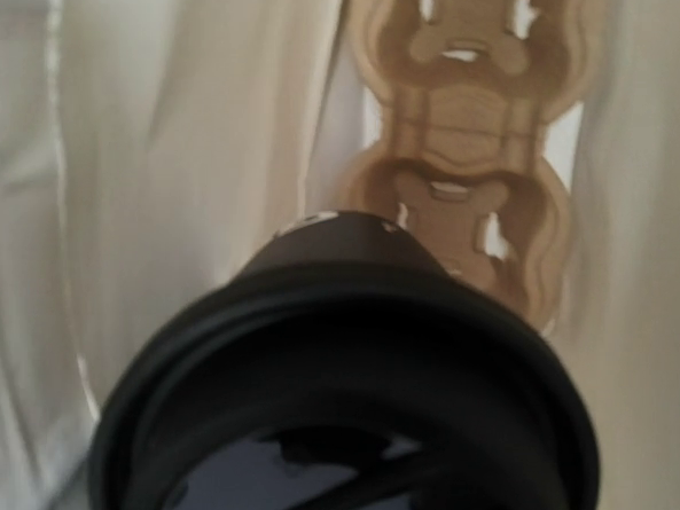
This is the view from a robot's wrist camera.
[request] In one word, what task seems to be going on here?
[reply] Packing
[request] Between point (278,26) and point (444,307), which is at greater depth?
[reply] point (278,26)
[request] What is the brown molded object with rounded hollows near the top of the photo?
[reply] A cardboard drink carrier
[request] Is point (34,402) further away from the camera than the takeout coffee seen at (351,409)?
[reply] yep
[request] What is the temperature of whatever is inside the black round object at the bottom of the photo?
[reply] I can't tell its temperature from a photo.
